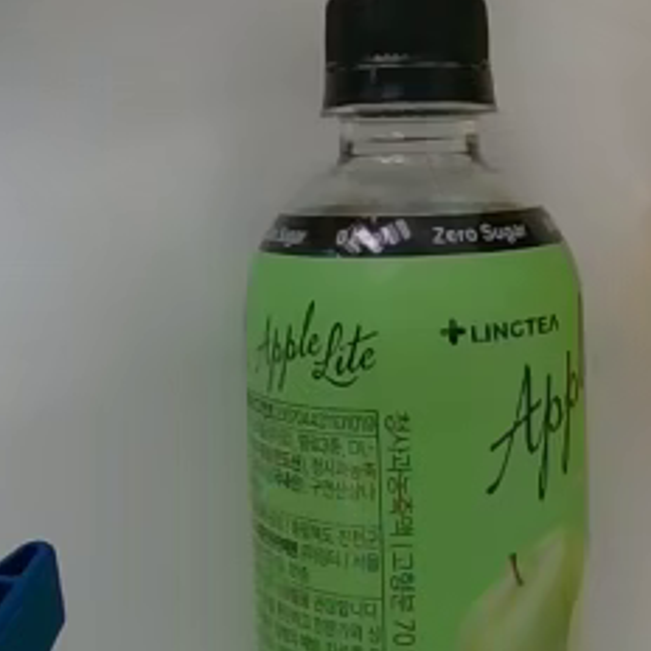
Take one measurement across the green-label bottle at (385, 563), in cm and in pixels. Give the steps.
True span ~ 5.9 cm
Edges: (255, 566), (584, 559)
Span in the image = sqrt((584 - 255)**2 + (566 - 559)**2) = 329 px
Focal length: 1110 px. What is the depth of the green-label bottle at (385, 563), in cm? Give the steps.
Distance from the camera = focal length * true span / span in the image = 1110 * 5.9 / 329 = 19.9 cm
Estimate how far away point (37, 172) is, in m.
0.217
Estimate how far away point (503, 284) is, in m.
0.183
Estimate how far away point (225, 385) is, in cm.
23.1
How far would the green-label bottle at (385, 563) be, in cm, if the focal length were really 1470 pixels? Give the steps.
Distance from the camera = focal length * true span / span in the image = 1470 * 5.9 / 329 = 26.4 cm
